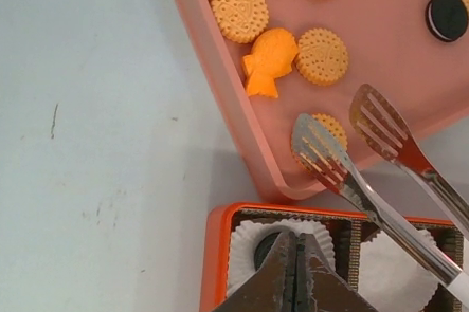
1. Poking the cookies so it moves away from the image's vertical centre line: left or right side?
left
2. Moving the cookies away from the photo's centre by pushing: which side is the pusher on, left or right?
left
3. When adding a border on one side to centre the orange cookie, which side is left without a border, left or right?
left
